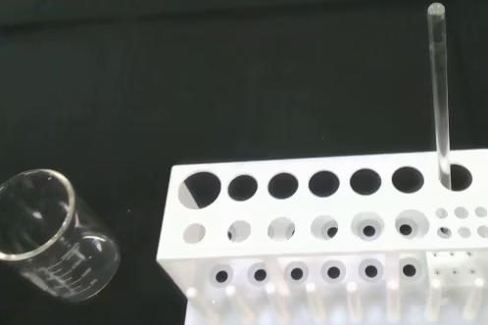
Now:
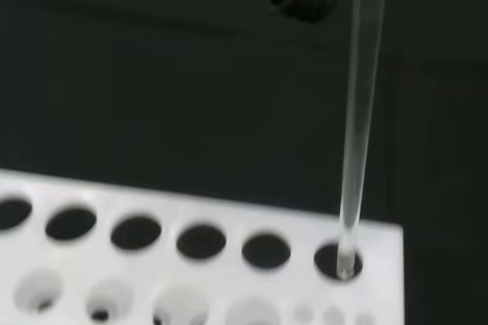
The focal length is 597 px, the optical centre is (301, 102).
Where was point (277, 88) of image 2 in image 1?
[366, 42]
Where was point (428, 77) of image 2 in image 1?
[484, 5]
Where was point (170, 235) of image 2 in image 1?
[346, 181]
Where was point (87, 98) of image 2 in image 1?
[230, 82]
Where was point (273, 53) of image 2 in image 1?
[355, 12]
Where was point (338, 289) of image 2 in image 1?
[460, 194]
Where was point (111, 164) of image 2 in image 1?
[265, 129]
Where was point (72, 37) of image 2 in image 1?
[199, 34]
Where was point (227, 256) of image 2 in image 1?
[384, 188]
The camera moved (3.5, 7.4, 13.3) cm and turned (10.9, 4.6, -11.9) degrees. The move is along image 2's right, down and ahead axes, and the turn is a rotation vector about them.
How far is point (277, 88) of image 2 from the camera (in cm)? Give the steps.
Match in image 1: (366, 42)
Lens distortion: small
Without the rotation = (366, 42) rotated by (-10.9, -4.6, 11.9) degrees = (317, 165)
Parallax in y = 165 - 88 = 77 px
Pixels from centre = 165 - 102 = 63 px
Depth = (focal length × move down - pixels from centre × move ahead) / parallax = (597 × 7.4 - 63 × 13.3) / 77 = (4417.8 - 837.9) / 77 = 3579.9 / 77 = 46.5 cm
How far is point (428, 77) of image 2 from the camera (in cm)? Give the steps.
Match in image 1: (484, 5)
Lens distortion: small
Without the rotation = (484, 5) rotated by (-10.9, -4.6, 11.9) degrees = (436, 153)
Parallax in y = 153 - 77 = 76 px
Pixels from centre = 153 - 102 = 51 px
Depth = (focal length × move down - pixels from centre × move ahead) / parallax = (597 × 7.4 - 51 × 13.3) / 76 = (4417.8 - 678.3) / 76 = 3739.5 / 76 = 49.2 cm
